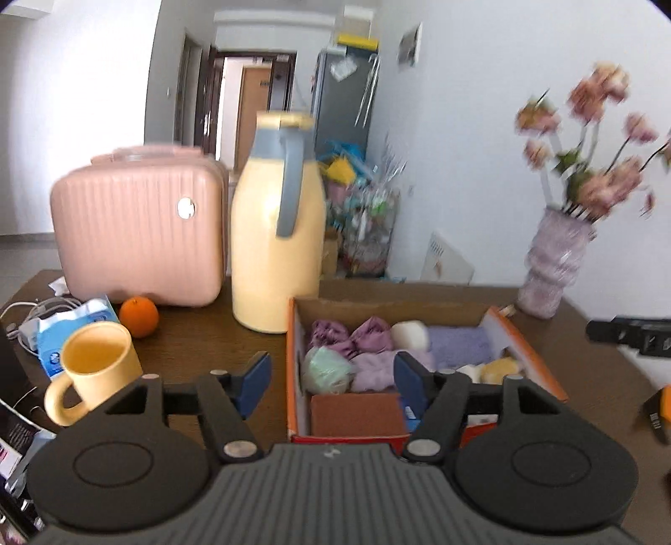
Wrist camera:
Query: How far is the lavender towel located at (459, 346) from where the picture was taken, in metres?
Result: 0.422 m
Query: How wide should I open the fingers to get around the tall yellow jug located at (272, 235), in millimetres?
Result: 129 mm
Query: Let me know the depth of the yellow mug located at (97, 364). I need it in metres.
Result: 0.295 m
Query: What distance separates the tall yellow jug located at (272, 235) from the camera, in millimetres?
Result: 386 mm
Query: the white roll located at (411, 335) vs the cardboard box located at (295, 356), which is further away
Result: the white roll
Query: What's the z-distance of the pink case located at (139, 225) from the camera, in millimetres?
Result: 381 mm
